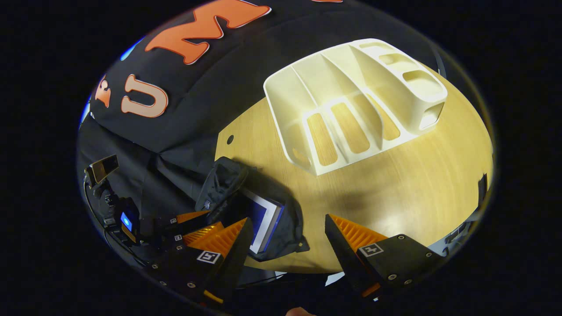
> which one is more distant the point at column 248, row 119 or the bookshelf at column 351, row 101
The farther one is the point at column 248, row 119.
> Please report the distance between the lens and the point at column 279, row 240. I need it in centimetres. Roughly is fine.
The point at column 279, row 240 sits about 26 cm away.
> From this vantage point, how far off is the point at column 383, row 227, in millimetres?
Approximately 178 mm.
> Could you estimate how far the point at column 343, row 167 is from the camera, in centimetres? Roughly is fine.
Close to 28 cm.
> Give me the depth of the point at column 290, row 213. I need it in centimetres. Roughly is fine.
Roughly 28 cm from the viewpoint.
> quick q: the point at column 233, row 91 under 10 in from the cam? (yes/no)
no
